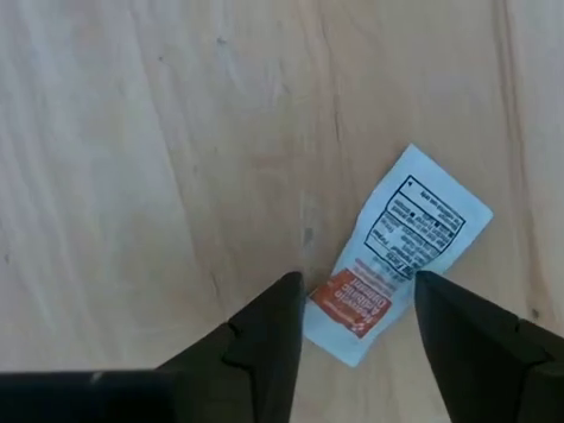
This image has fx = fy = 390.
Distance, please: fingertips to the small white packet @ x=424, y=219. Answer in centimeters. Estimated at 2.7 centimeters.
